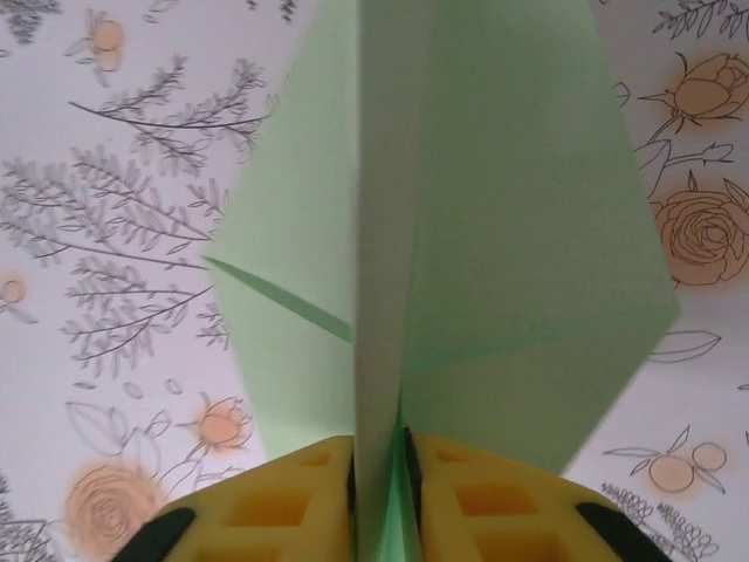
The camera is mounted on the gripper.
### My fingers need to get to the pale green paper plane at pixel (515, 233). Left or right, up or down, forward or back, by how much each?
A. 3.4 centimeters to the left, 3.4 centimeters up and 4.0 centimeters forward
B. 3.4 centimeters to the right, 3.4 centimeters up and 4.0 centimeters forward
C. 3.4 centimeters to the right, 3.4 centimeters down and 4.0 centimeters forward
D. 3.4 centimeters to the left, 3.4 centimeters down and 4.0 centimeters forward
B

